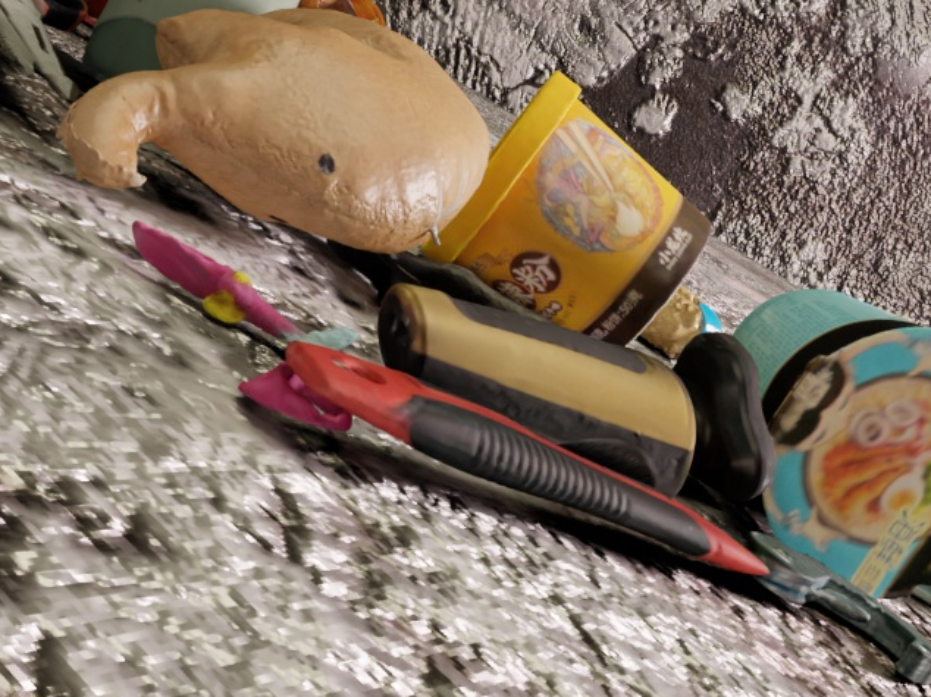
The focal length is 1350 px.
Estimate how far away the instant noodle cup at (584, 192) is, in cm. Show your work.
Opposite edges: (490, 153), (681, 285)
Real span ≈ 12.2 cm
Span in pixels = √((681 − 490)² + (285 − 153)²) = 232 px
Depth = focal length × real span ÷ span in pixels = 1350 × 12.2 ÷ 232 = 71.0 cm
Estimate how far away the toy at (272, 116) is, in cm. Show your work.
Opposite edges: (83, 94), (477, 190)
Real span ≈ 16.4 cm
Span in pixels = √((477 − 83)² + (190 − 94)²) = 406 px
Depth = focal length × real span ÷ span in pixels = 1350 × 16.4 ÷ 406 = 54.5 cm
